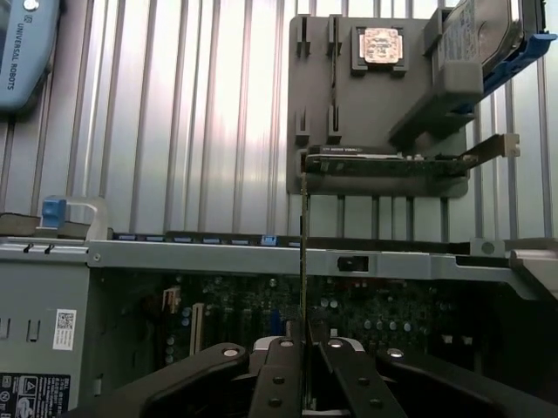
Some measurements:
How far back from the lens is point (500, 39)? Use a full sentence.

The camera is separated from point (500, 39) by 27.4 cm.

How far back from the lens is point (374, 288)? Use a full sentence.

The camera is separated from point (374, 288) by 36.7 cm.

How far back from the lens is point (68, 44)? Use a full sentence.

The camera is separated from point (68, 44) by 42.3 cm.

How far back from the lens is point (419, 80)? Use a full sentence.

The camera is separated from point (419, 80) by 40.3 cm.

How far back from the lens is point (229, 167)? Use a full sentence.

The camera is separated from point (229, 167) by 40.2 cm.

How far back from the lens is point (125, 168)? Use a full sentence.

The camera is separated from point (125, 168) by 40.4 cm.

